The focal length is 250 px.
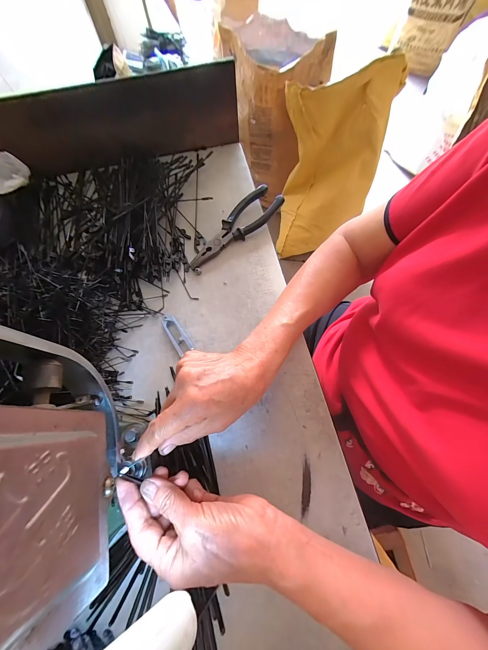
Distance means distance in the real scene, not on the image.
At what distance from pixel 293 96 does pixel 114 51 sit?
0.537 metres

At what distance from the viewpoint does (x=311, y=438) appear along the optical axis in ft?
0.961

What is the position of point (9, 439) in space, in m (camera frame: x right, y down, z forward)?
(-0.091, 0.044, 0.098)

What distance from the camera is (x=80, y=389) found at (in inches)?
7.98

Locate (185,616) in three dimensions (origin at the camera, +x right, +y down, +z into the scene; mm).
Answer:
(-27, 136, 118)

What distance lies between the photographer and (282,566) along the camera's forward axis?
176 millimetres

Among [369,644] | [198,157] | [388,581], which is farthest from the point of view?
[198,157]

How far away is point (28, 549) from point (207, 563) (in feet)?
0.435

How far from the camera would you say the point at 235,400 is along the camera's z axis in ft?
0.735

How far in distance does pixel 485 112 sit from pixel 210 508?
1716 mm

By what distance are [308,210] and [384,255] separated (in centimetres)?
85.9

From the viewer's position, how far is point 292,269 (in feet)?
4.091

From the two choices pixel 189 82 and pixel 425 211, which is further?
pixel 189 82

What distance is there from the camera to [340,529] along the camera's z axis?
0.260 m

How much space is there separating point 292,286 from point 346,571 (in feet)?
0.854

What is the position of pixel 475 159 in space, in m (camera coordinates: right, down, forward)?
(0.178, -0.127, 0.194)

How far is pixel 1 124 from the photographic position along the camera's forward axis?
0.378 meters

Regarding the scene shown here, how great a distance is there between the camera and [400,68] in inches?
27.66

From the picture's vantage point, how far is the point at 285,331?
266 mm

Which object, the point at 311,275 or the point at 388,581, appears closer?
the point at 388,581

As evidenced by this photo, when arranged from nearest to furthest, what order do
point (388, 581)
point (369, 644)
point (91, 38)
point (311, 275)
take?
point (369, 644) < point (388, 581) < point (311, 275) < point (91, 38)

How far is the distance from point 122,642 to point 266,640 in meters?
0.217

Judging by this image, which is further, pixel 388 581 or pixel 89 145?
pixel 89 145
